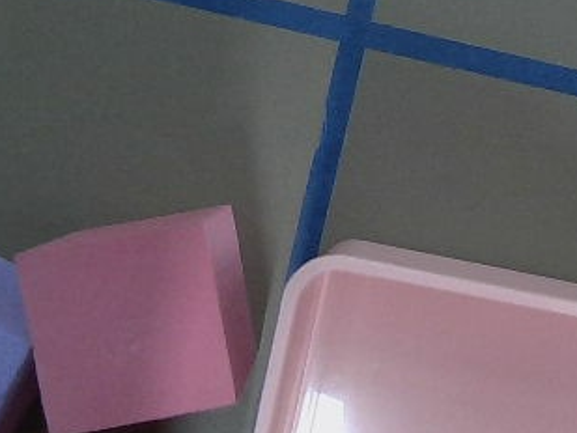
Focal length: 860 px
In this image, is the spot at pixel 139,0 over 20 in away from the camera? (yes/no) No
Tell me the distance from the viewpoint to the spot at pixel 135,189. 33.4 cm
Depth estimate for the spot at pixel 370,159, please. 32.7 cm
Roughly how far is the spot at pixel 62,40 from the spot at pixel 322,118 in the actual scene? 10.0 cm
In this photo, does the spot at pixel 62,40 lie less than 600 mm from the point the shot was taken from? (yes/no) Yes
